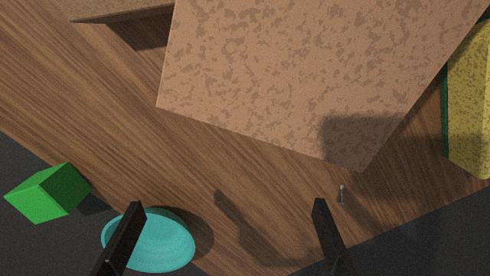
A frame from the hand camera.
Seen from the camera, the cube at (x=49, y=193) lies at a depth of 0.169 m.
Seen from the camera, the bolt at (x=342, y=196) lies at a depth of 0.217 m.
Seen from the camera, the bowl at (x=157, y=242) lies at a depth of 0.239 m.
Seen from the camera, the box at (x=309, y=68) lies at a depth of 0.088 m.
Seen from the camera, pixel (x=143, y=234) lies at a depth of 0.234 m.
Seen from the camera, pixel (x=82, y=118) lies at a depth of 0.174 m.
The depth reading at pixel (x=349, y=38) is 0.083 m.
